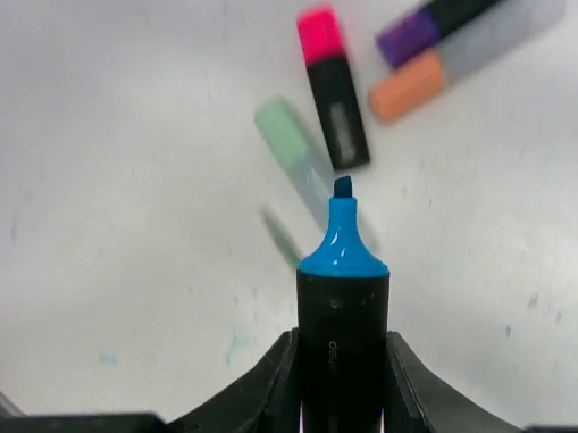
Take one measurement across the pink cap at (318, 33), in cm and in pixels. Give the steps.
Actual size ≈ 2.6 cm
Edges: (300, 39), (339, 27)
Size in the image = √((339 − 300)² + (39 − 27)²) = 41 px
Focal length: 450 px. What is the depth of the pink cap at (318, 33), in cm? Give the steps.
Depth = focal length × actual size / size in the image = 450 × 2.6 / 41 = 28.5 cm
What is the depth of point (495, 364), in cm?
24.9
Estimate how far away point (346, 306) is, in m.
0.122
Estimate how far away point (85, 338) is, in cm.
33.7
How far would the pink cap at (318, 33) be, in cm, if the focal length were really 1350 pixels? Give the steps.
Depth = focal length × actual size / size in the image = 1350 × 2.6 / 41 = 85.6 cm
